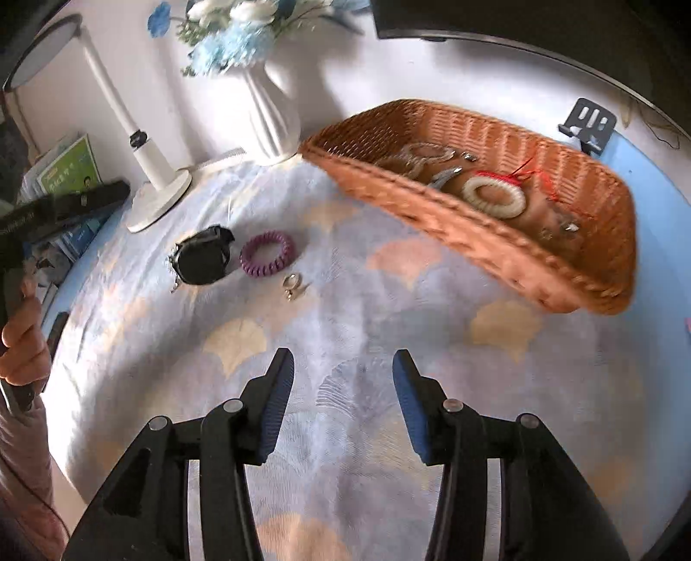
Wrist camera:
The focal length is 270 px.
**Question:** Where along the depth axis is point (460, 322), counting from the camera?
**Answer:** ~16.0cm

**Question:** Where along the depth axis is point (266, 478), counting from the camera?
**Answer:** ~12.3cm

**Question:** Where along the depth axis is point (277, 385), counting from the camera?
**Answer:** ~9.2cm

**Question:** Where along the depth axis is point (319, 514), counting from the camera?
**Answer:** ~10.6cm

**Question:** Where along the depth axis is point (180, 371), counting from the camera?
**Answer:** ~17.9cm

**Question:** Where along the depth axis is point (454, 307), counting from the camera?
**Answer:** ~16.8cm

